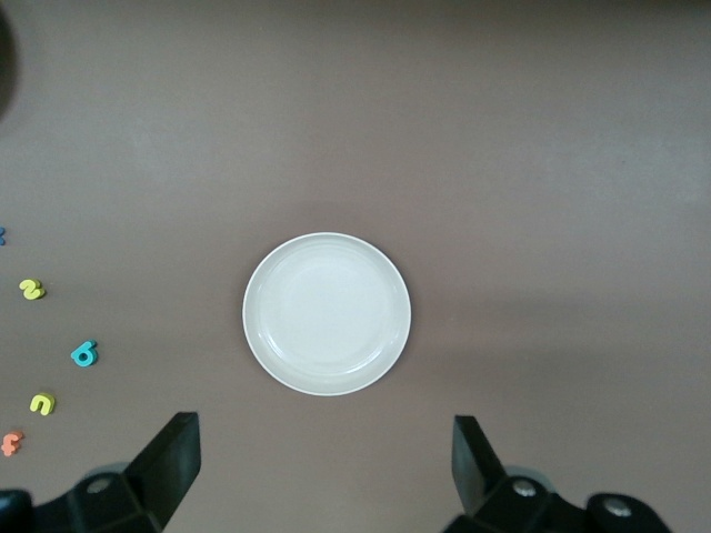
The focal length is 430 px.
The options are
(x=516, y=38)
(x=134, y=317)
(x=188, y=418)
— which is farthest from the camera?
(x=134, y=317)

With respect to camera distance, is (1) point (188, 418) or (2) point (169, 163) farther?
(2) point (169, 163)

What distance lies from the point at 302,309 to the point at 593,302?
361 mm

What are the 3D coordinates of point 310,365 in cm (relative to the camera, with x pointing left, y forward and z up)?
(5.9, 53.4, -12.1)

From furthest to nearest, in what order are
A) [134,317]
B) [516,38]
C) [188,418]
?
[134,317] → [516,38] → [188,418]

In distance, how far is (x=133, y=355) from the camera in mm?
540

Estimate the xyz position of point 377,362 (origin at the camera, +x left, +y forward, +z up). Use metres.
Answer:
(-0.023, 0.527, -0.115)

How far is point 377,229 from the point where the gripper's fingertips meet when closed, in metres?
0.373

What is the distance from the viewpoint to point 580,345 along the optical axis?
53.9 cm

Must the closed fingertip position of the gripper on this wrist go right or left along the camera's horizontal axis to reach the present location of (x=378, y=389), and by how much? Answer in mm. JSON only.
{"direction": "right", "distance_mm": 36}

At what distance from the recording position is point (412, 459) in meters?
0.558

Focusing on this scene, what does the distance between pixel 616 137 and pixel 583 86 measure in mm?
72

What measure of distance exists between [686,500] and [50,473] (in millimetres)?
839

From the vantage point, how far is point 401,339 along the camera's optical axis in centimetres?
51.5

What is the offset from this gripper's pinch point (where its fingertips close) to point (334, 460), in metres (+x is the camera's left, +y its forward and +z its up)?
(0.020, 0.395, -0.191)

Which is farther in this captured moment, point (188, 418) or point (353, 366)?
point (353, 366)

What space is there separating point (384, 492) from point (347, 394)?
145 mm

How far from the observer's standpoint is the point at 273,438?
0.555 metres

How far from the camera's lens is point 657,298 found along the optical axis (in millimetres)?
531

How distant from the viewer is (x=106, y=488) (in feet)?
0.344

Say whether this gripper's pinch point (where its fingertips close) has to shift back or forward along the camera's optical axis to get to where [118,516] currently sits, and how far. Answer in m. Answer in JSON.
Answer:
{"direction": "back", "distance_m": 0.069}

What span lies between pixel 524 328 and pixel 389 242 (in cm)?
20.1

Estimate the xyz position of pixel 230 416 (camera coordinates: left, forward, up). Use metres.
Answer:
(0.164, 0.551, -0.191)

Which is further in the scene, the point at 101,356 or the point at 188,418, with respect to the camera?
the point at 101,356

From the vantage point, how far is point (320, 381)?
53.3 centimetres

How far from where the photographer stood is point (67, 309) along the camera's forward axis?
531 mm

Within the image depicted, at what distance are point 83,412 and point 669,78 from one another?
2.714ft
